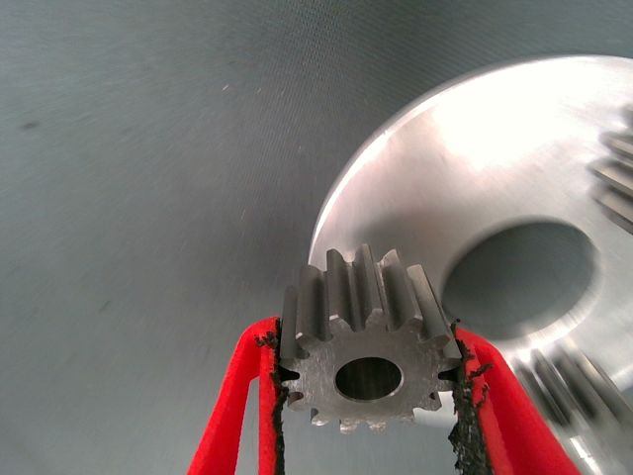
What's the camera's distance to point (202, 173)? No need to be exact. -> 12 centimeters
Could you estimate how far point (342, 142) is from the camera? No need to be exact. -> 11 centimeters
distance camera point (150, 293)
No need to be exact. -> 14 centimeters
